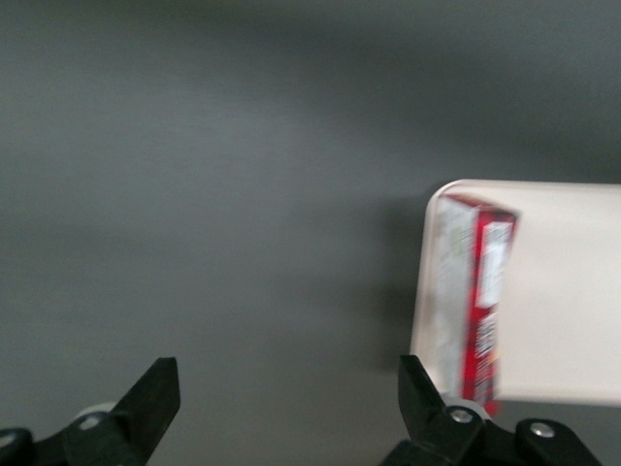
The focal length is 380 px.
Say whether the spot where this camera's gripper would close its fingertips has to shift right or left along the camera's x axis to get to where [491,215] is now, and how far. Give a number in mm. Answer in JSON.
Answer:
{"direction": "right", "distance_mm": 167}

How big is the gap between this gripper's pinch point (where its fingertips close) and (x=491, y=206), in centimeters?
26.5

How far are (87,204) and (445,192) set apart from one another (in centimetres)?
40.6

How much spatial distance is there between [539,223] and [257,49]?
0.359 meters

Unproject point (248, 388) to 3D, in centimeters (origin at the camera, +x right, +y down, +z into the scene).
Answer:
(-8.2, 19.1, 47.7)

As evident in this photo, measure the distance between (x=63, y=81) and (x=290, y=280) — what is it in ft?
1.075

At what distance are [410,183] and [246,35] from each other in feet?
0.764

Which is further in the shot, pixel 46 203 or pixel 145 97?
pixel 46 203

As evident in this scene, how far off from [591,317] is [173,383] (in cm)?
48.1

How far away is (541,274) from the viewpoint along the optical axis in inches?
16.87

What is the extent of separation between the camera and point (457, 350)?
373 mm

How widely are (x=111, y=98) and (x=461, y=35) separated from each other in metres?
0.374

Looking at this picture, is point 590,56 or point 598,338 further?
point 598,338

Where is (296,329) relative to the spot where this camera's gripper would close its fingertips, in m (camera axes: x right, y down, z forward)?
(-0.008, 0.059, 0.294)

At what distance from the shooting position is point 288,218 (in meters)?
0.427

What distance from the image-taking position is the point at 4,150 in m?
0.419

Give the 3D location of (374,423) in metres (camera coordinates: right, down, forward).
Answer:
(0.078, 0.239, 0.483)

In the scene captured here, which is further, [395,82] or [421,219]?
[421,219]

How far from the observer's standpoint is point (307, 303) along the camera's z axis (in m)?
0.450

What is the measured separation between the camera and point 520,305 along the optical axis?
1.435 ft

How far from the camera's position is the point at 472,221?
338mm

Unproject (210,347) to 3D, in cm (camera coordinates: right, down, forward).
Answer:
(-12.8, 13.5, 46.6)

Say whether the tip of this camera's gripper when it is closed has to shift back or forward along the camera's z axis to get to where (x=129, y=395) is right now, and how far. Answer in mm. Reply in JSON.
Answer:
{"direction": "back", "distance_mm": 46}

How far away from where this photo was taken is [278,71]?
1.291 feet

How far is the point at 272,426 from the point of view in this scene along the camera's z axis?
1.601 ft
